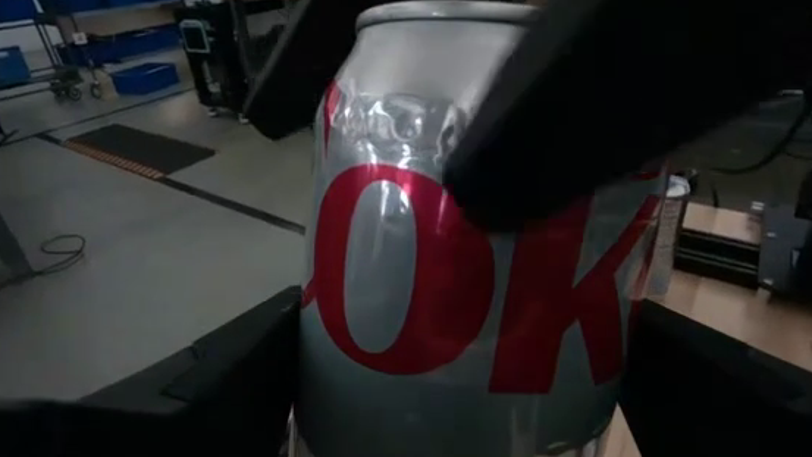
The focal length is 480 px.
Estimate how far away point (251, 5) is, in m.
3.416
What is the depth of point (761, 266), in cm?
53.7
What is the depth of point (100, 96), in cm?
471.8
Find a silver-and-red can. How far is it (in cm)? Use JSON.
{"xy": [467, 321], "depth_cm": 7.0}
